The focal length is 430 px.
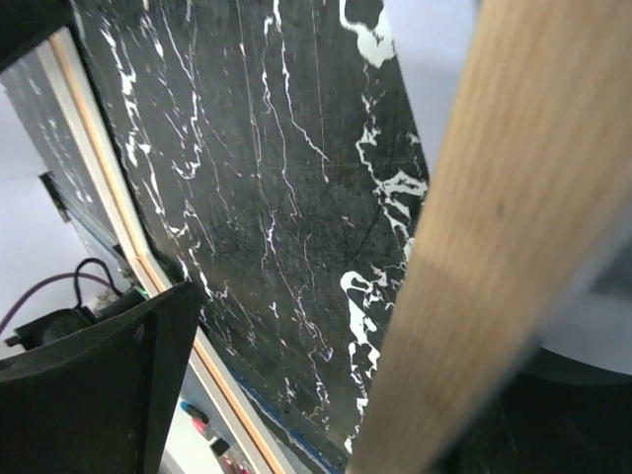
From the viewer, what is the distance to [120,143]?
0.328 meters

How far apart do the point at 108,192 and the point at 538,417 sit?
0.408 m

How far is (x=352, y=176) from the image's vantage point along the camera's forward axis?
0.158m

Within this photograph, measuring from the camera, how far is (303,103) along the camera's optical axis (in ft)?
0.512

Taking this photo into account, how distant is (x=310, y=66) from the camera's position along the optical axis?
14.5cm

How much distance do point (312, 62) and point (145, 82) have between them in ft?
0.454

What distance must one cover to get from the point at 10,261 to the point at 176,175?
567mm

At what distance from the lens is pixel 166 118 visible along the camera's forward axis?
24.5 cm

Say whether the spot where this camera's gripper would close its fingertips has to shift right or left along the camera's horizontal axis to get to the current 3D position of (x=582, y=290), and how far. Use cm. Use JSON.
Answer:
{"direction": "right", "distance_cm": 7.5}

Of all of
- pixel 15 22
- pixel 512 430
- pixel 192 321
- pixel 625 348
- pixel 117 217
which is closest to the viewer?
pixel 512 430

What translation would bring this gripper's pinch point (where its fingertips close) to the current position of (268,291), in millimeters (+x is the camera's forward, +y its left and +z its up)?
(125, 25, -16)

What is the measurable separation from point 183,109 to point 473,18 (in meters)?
0.167

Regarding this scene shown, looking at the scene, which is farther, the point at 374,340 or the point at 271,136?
the point at 374,340

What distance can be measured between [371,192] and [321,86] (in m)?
0.040

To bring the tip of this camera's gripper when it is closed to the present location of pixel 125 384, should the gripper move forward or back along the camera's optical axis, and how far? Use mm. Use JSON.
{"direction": "back", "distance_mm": 54}

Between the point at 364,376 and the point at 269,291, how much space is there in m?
0.079

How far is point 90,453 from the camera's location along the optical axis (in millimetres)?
80

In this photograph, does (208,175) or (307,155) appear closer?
(307,155)

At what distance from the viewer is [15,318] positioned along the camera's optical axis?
28.82 inches

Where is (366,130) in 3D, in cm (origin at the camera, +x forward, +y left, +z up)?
(14.1, -1.7, 3.5)

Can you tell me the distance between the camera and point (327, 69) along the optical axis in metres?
0.139

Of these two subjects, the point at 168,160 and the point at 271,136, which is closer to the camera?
the point at 271,136

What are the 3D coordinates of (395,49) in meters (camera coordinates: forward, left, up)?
(0.118, -0.022, 0.052)

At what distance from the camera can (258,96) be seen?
17.3cm

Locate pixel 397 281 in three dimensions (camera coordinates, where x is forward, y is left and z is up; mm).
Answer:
(172, -33, -18)

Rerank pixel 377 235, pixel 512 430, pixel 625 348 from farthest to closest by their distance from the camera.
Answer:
pixel 377 235
pixel 625 348
pixel 512 430

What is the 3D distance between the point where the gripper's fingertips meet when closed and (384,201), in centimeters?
4.4
